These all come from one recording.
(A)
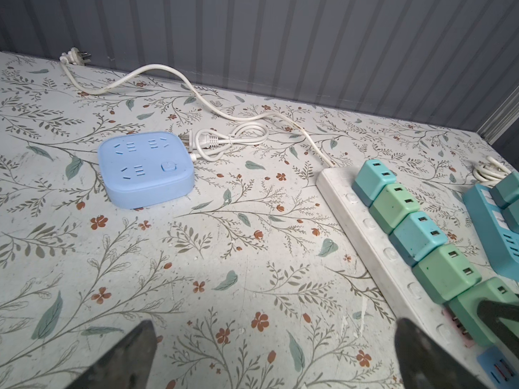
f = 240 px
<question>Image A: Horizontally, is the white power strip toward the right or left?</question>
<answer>right</answer>
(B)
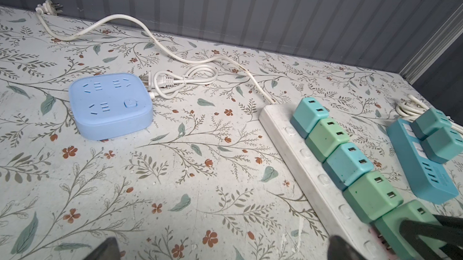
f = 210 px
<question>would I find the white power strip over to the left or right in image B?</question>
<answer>right</answer>
